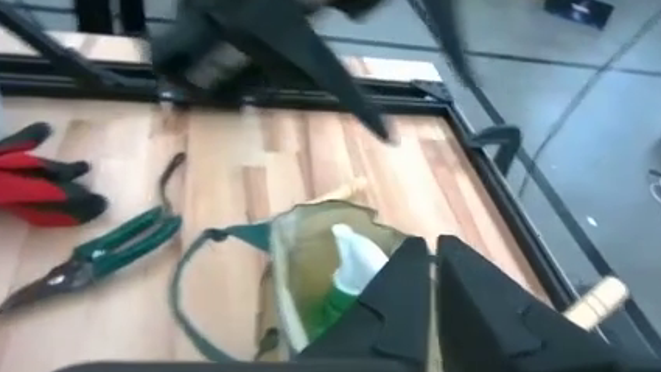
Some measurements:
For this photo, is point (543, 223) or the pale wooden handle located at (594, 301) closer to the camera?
Looks like the pale wooden handle located at (594, 301).

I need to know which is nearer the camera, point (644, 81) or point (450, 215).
Point (450, 215), by the look of it.

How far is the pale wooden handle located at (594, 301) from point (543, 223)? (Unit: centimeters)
Looks like 182 centimeters.

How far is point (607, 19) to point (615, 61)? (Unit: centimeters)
I get 77 centimeters.

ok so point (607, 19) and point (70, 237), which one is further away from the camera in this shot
Farther: point (607, 19)

